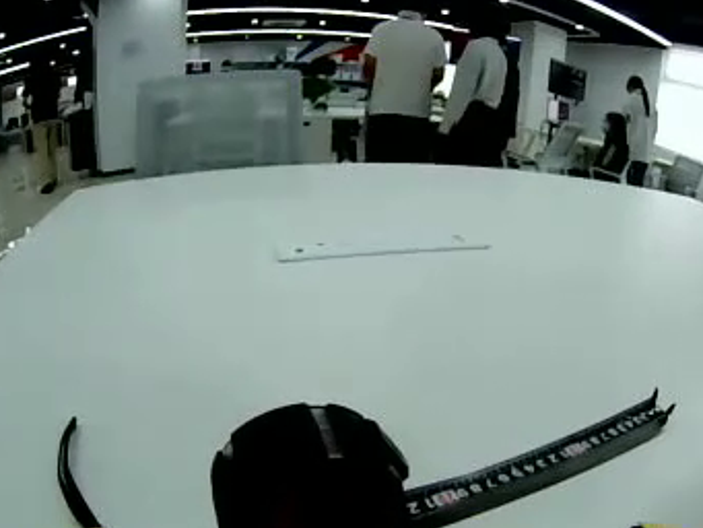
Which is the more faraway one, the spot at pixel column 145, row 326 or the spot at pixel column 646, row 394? The spot at pixel column 145, row 326
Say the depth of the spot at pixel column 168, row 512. 8.0 inches
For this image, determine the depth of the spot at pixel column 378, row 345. 13.9 inches
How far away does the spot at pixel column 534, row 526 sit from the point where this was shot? 7.5 inches
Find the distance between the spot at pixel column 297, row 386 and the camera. 12.1 inches
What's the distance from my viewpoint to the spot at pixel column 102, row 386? 11.7 inches
